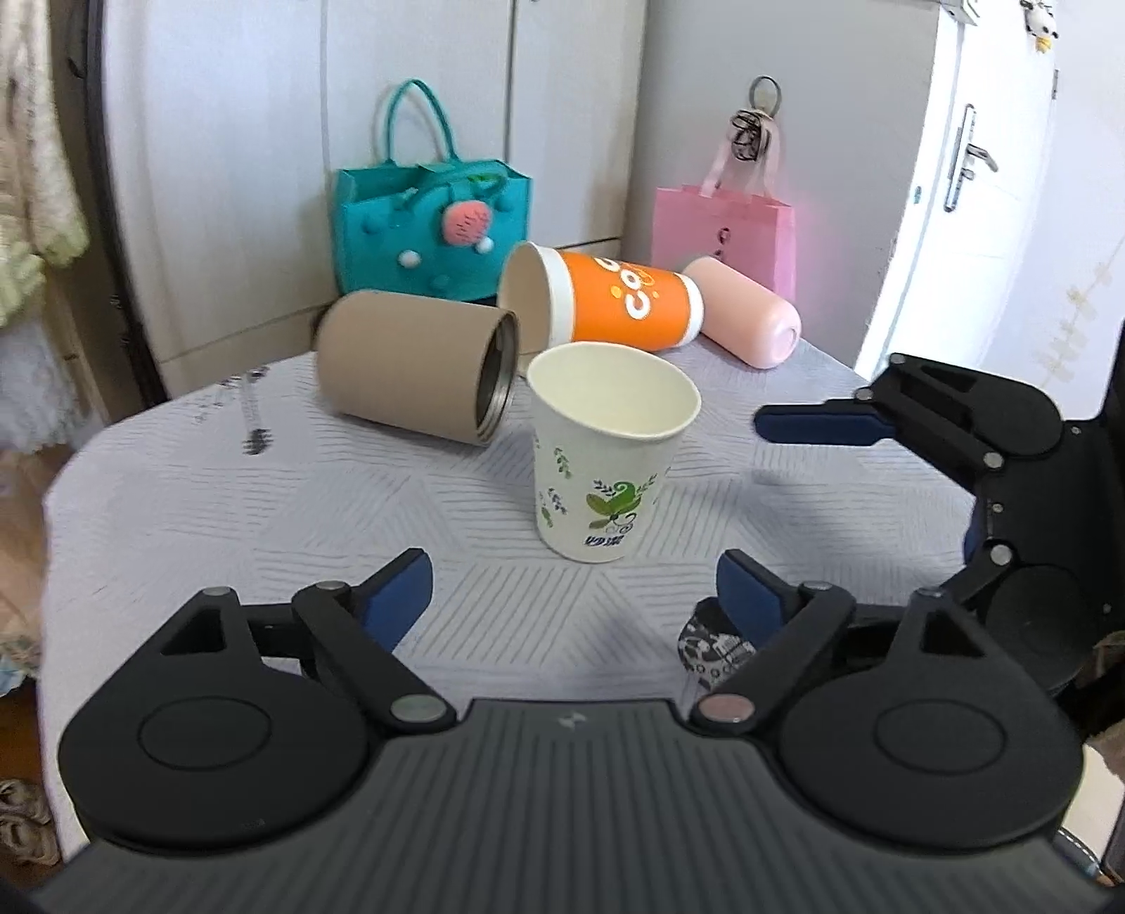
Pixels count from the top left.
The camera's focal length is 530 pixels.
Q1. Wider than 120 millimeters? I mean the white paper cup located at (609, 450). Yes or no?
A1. No.

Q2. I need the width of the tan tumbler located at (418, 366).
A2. Approximately 71 millimeters.

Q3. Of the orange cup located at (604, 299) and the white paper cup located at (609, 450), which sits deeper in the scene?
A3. The orange cup.

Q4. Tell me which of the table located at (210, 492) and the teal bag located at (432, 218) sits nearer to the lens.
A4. The table.

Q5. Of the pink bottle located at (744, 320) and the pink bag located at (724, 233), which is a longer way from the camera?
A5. The pink bag.

